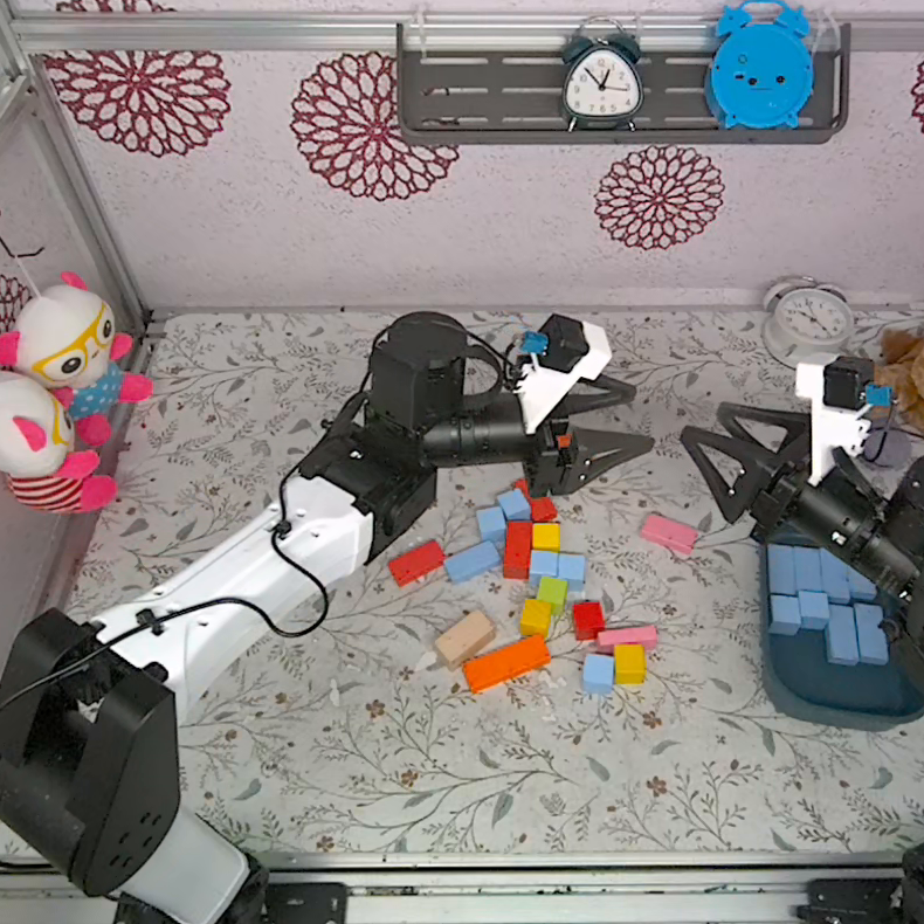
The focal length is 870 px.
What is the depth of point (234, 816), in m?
0.819
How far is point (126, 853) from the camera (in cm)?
45.9
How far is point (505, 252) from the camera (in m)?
1.213
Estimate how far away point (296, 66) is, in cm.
99.9
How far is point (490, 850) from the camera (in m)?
0.804
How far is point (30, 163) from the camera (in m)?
1.047
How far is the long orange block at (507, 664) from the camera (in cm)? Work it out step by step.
Edge pixels: (467, 680), (547, 648)
Actual size ~ 9.1 cm
Size in pixels = sqrt((547 - 467)**2 + (680 - 648)**2) = 86 px
Distance = focal length * actual size / size in pixels = 870 * 9.1 / 86 = 92.1 cm
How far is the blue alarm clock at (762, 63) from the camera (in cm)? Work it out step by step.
Edge pixels: (712, 63), (811, 63)
Actual size ~ 10.2 cm
Size in pixels = 811 - 712 = 99 px
Distance = focal length * actual size / size in pixels = 870 * 10.2 / 99 = 89.6 cm
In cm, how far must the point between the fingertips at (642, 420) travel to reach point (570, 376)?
11.3
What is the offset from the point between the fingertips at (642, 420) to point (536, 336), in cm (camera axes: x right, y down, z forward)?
-9.0, -6.2, -10.0
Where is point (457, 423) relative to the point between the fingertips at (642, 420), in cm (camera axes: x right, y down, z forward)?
-14.8, 0.1, -5.6
